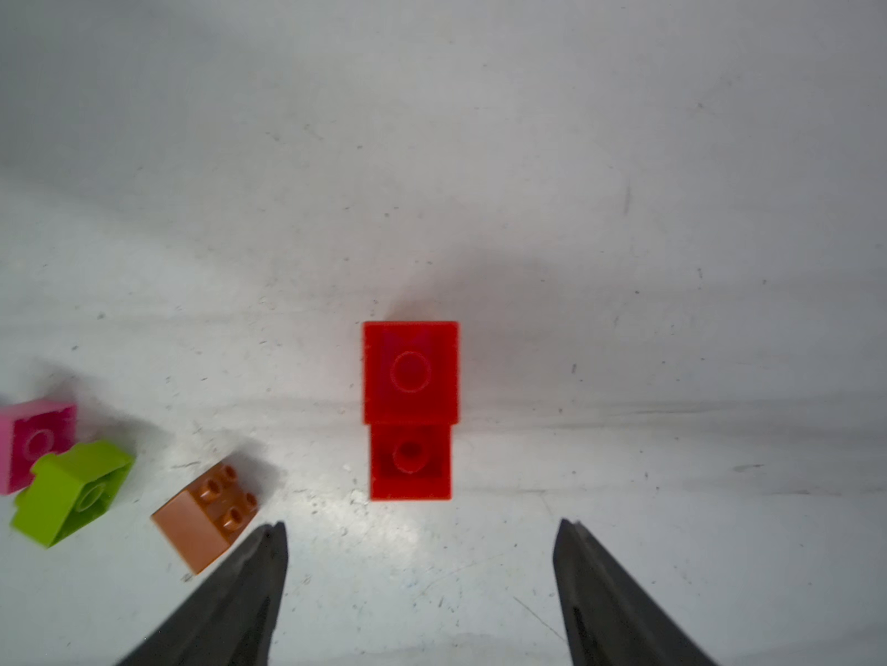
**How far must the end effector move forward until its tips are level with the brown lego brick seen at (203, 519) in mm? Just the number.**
46

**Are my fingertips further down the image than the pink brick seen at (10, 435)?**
Yes

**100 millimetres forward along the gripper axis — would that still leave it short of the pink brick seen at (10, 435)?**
No

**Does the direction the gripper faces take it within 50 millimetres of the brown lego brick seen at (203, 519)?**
No

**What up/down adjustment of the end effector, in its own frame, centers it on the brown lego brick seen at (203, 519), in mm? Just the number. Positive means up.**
-50

